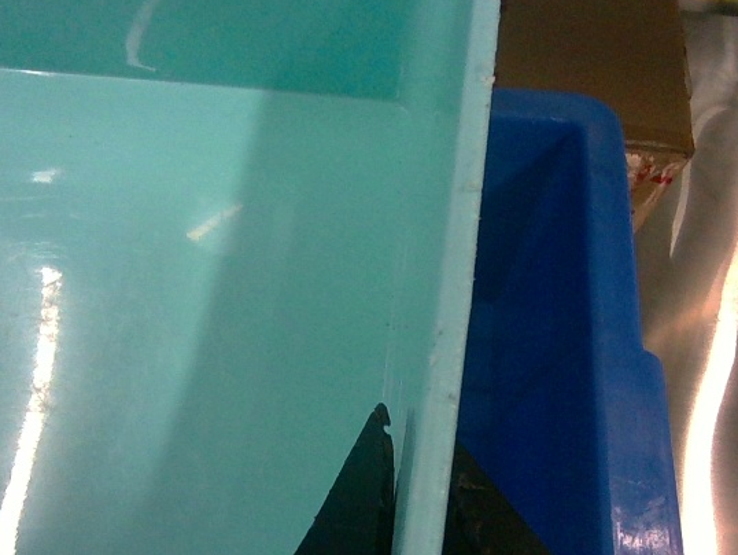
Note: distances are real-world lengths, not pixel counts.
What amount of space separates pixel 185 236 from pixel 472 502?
12.9 centimetres

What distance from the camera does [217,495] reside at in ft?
0.480

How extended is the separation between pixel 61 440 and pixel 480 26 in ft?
0.492

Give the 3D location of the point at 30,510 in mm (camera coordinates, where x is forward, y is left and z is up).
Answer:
(146, 93, -64)

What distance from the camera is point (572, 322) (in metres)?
0.199

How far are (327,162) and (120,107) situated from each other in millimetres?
73

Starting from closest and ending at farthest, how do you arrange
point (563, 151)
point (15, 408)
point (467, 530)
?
point (467, 530) < point (15, 408) < point (563, 151)

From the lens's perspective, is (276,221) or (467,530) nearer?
(467,530)

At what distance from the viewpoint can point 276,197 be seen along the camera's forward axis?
0.576 feet

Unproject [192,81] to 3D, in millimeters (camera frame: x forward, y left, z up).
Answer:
(188, 60, 66)

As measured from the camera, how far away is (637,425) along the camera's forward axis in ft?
0.547

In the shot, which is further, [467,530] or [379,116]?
[379,116]

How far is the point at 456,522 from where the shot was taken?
71 millimetres

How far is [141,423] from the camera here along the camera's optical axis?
15.3 centimetres

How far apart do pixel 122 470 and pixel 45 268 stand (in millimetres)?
67

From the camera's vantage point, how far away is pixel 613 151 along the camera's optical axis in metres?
0.217

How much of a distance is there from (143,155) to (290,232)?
0.182ft

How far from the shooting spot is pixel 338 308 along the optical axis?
16.5cm

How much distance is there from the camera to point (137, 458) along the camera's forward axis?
15.0cm

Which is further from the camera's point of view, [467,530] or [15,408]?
[15,408]

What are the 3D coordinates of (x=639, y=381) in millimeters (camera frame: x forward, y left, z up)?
(173, -86, -33)

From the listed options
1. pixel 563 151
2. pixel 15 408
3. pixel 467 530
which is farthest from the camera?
pixel 563 151

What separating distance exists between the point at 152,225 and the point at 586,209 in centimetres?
15.3
